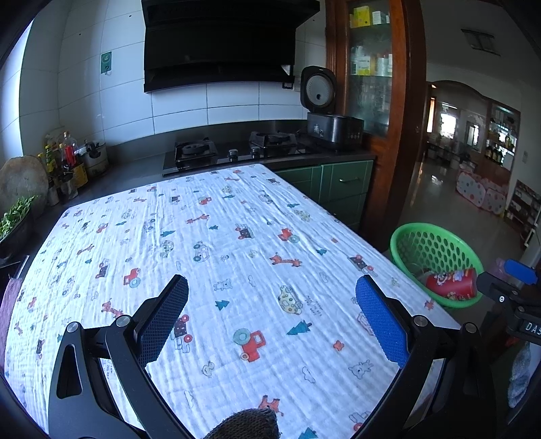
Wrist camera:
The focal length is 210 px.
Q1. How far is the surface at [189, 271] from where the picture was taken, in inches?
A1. About 11.7 inches from the camera.

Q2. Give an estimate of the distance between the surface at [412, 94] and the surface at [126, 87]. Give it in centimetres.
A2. Close to 157.5 centimetres.

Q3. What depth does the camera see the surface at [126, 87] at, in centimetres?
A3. The depth is 77.0 centimetres.

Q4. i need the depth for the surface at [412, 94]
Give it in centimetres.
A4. It's 80.2 centimetres away.

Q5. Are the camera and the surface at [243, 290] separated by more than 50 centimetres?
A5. No.

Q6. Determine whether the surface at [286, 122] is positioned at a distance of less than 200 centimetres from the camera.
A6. Yes.

